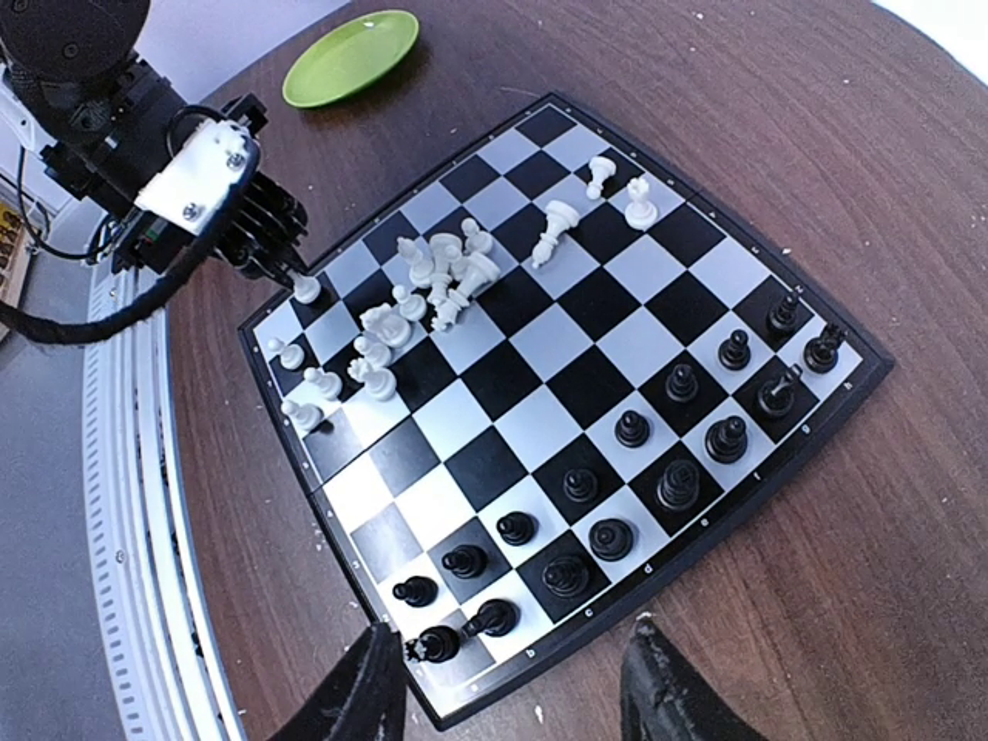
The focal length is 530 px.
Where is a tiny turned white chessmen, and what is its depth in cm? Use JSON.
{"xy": [564, 216], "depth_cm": 27.0}
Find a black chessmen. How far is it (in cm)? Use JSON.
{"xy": [729, 433], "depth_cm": 20.2}
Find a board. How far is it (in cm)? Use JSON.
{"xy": [513, 400], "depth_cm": 25.5}
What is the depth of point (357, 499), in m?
0.259
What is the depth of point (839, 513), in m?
0.205
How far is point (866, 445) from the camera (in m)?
0.212
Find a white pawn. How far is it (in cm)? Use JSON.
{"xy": [639, 215], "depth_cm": 26.8}
